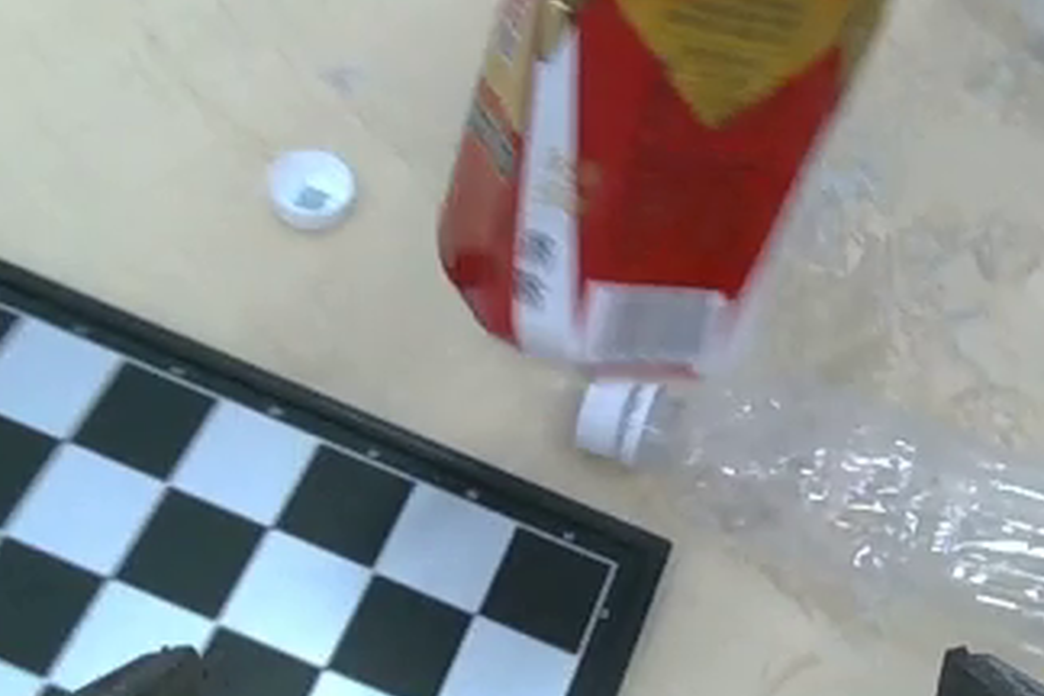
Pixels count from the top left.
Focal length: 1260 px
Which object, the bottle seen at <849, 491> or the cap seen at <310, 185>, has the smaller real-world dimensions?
cap

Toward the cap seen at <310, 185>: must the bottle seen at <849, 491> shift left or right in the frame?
left

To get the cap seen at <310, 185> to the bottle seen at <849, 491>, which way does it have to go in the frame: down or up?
down

